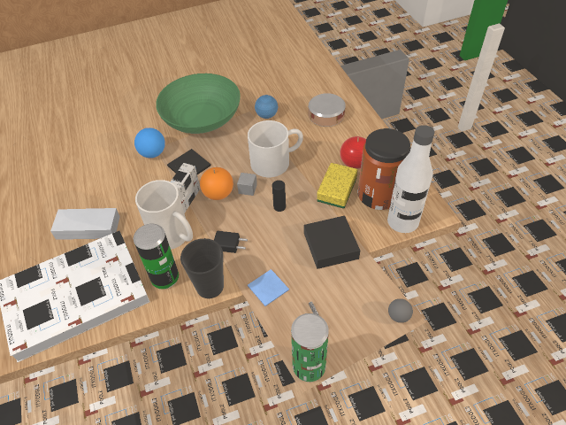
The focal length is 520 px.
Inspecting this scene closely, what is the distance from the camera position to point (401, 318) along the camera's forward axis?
85.6 cm

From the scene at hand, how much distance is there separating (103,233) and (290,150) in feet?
1.392

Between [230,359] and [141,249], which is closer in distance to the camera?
[141,249]

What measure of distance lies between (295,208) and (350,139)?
0.187 m

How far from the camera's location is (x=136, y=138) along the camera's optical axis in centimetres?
111.0

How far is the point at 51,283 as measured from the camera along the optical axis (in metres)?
0.917

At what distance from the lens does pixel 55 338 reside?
33.84 inches

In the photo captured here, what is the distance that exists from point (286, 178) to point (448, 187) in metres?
1.373

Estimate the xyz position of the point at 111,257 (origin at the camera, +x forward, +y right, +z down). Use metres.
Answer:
(0.950, -0.319, 0.083)

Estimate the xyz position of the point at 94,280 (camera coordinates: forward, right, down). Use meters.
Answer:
(0.919, -0.341, 0.122)

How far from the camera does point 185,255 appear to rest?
87.3cm

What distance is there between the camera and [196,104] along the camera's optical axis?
1.257 meters

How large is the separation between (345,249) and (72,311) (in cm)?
49.3

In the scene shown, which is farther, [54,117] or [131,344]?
[131,344]

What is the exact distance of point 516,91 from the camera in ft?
8.735

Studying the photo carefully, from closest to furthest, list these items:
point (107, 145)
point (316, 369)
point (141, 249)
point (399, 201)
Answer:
1. point (316, 369)
2. point (141, 249)
3. point (399, 201)
4. point (107, 145)

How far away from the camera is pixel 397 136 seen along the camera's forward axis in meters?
0.957
